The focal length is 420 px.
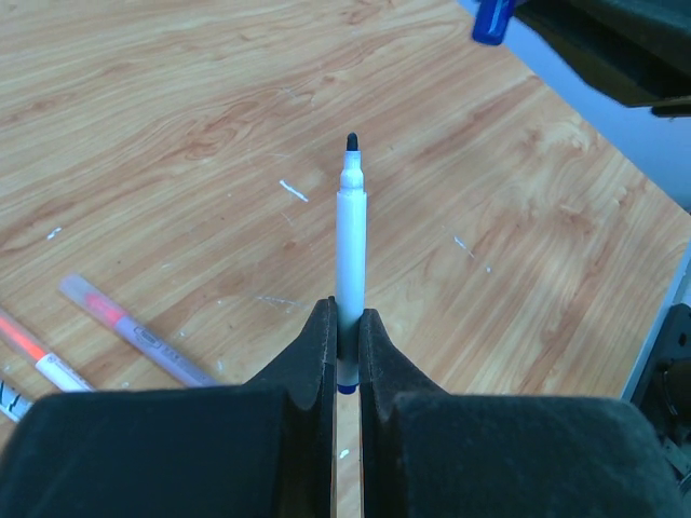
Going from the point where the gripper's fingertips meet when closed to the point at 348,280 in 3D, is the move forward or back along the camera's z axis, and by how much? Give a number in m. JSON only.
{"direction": "back", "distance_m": 0.020}

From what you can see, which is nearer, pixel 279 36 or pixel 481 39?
pixel 481 39

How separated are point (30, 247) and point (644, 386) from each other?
451mm

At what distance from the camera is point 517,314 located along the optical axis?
0.34 meters

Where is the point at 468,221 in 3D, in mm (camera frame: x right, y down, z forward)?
(101, -36, 368)

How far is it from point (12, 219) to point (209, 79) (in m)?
0.18

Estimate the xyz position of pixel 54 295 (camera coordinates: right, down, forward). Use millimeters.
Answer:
(-169, 18, 236)

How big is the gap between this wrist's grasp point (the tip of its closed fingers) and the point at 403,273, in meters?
0.18

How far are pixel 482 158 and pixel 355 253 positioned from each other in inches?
12.86

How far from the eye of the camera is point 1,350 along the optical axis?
21.7 cm

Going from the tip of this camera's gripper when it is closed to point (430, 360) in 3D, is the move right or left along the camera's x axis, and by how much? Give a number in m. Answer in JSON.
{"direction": "right", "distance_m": 0.055}

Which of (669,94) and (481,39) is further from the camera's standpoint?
(669,94)

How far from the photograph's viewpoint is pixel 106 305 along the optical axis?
23.5cm

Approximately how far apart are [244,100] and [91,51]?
11.7cm

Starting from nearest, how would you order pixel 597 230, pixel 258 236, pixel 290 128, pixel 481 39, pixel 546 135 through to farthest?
1. pixel 481 39
2. pixel 258 236
3. pixel 290 128
4. pixel 597 230
5. pixel 546 135

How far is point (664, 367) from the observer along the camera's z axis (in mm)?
348

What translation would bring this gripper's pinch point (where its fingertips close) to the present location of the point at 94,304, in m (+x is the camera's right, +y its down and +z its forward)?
(-0.143, 0.005, 0.084)

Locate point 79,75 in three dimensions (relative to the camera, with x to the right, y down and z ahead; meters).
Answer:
(-0.199, -0.137, 0.304)

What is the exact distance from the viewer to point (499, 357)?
0.32m

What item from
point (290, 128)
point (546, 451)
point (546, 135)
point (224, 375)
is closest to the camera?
point (546, 451)

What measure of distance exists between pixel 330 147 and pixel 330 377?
0.956ft

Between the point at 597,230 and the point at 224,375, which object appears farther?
the point at 597,230

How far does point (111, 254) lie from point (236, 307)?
8.2cm

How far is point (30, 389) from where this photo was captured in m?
0.21

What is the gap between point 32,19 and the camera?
0.31 m

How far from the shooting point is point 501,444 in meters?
0.03

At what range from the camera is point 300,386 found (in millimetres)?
79
